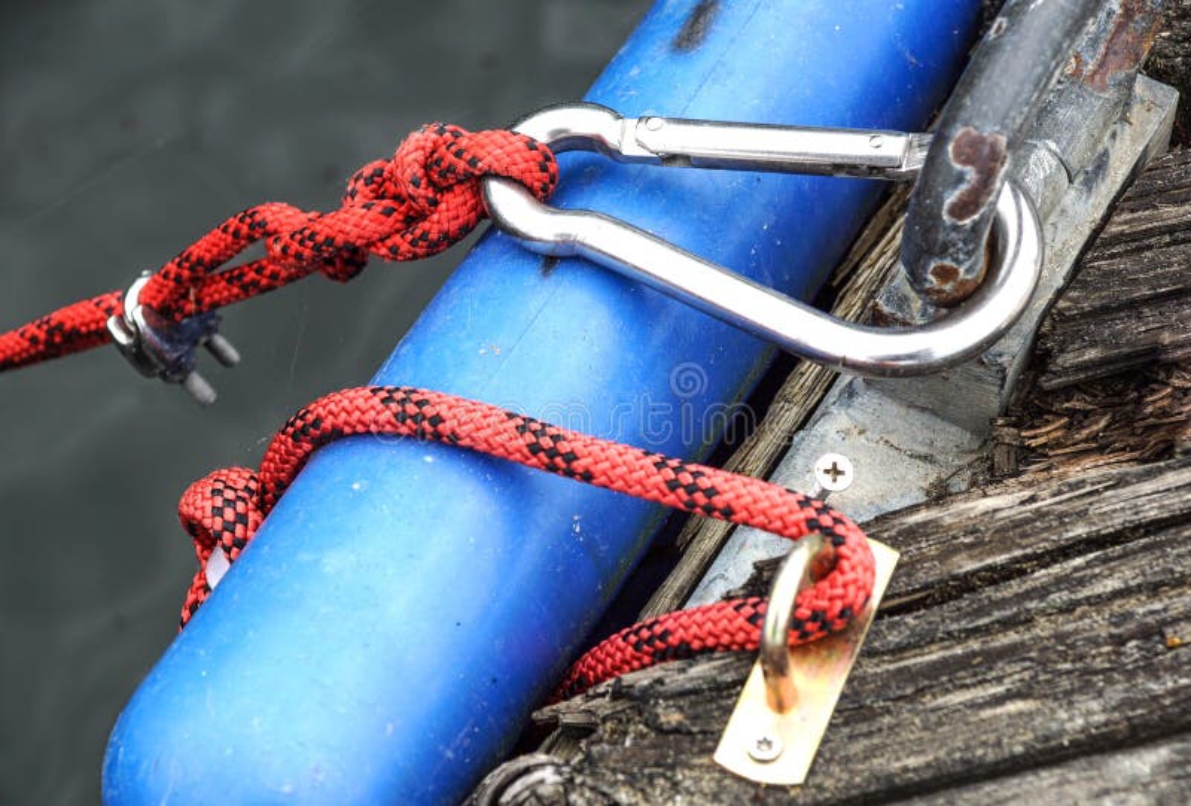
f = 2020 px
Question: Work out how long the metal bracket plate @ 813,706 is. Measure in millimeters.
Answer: 51 millimetres

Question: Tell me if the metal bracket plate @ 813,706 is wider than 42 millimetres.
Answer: no

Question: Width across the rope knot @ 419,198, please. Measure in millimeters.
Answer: 25 millimetres

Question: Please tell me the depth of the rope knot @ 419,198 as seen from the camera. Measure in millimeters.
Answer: 461 millimetres

